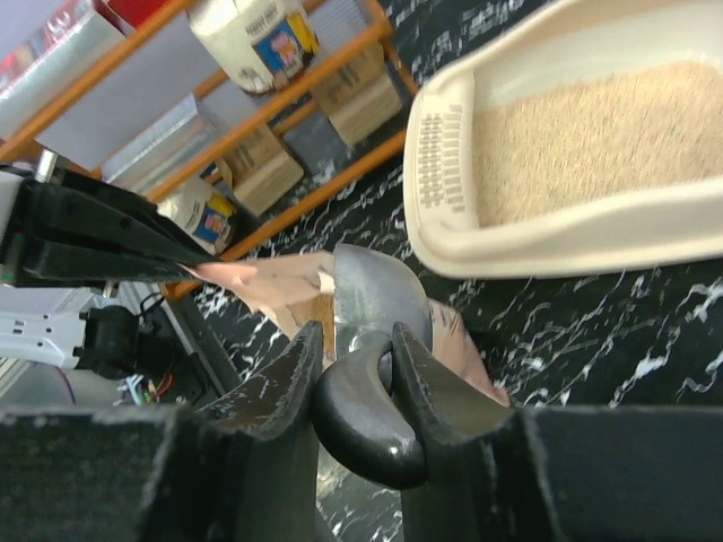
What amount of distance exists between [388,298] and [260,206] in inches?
21.13

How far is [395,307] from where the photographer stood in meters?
0.17

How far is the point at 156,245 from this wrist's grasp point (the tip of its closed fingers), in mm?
195

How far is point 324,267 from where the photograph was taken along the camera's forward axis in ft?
0.99

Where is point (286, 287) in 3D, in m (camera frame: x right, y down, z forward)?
(-0.051, 0.007, 0.284)

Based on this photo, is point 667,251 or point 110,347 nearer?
point 667,251

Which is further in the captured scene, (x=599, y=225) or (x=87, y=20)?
(x=87, y=20)

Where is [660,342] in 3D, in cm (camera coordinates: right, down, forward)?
(28.1, 6.4, 41.8)

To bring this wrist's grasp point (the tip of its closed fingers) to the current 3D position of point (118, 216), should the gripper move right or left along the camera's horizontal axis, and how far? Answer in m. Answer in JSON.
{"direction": "left", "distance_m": 0.149}

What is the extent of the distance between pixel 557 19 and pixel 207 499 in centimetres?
53.7

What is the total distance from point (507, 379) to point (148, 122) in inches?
23.74

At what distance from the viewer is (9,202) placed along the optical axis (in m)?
0.24

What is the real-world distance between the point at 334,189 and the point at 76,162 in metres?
0.39

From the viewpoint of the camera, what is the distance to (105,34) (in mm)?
454

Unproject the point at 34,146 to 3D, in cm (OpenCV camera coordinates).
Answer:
(-44.1, -17.2, 58.1)

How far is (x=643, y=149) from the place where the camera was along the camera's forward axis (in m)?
0.47

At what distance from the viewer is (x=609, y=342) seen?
17.18 inches

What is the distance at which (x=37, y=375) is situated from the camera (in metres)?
0.82

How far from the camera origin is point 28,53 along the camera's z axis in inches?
18.49

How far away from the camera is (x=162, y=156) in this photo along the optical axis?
57.1 centimetres

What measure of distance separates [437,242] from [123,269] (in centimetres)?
28.1

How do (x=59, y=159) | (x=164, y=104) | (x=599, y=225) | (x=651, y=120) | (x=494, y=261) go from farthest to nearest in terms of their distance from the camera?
1. (x=164, y=104)
2. (x=651, y=120)
3. (x=494, y=261)
4. (x=599, y=225)
5. (x=59, y=159)

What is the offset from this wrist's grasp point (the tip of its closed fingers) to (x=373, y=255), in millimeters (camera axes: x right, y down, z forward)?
(5, -28, 38)

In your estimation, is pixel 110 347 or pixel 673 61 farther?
pixel 110 347

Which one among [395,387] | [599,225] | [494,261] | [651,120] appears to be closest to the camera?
[395,387]

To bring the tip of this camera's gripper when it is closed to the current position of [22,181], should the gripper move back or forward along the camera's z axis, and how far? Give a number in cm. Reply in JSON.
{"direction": "forward", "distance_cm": 9.3}

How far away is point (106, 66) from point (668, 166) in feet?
1.98
